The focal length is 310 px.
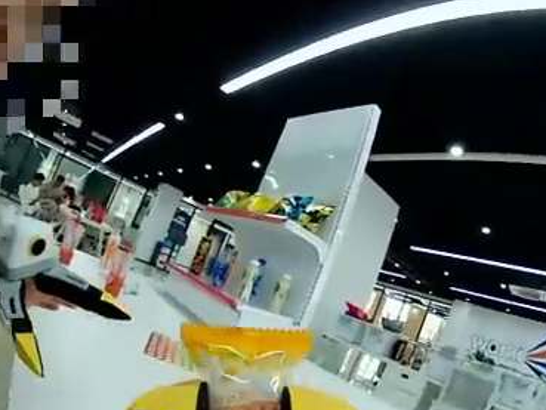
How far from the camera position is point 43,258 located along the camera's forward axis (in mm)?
298

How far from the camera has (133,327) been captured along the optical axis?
814 mm

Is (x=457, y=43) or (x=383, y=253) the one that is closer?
(x=457, y=43)

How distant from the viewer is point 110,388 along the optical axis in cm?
42.7

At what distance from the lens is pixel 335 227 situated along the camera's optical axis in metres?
1.428

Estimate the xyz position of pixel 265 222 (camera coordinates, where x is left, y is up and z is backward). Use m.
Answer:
(0.031, -0.075, -1.322)

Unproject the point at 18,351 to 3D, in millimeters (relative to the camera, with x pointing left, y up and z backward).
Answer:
(256, -143, -210)

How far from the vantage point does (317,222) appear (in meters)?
1.446

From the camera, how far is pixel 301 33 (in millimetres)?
2349

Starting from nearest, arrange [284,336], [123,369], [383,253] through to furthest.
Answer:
[284,336] < [123,369] < [383,253]

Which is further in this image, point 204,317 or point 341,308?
point 341,308

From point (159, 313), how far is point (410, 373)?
2005 millimetres

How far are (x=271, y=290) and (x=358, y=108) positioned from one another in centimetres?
109.9

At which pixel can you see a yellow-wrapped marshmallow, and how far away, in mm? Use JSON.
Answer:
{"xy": [243, 388], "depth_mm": 94}

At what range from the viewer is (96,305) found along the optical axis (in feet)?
1.128

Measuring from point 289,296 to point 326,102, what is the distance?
2358 mm

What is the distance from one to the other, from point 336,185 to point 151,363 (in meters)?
1.181

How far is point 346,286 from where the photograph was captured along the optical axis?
332.3cm
